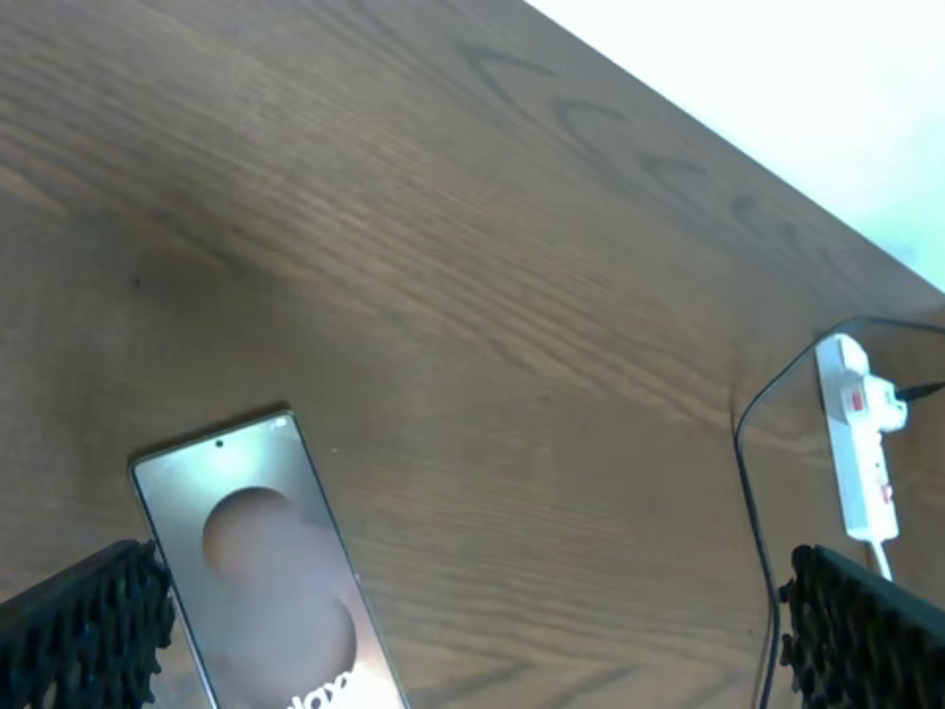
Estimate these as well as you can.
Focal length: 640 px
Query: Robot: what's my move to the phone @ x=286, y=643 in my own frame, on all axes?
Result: left 0.092m, down 0.172m, forward 0.131m
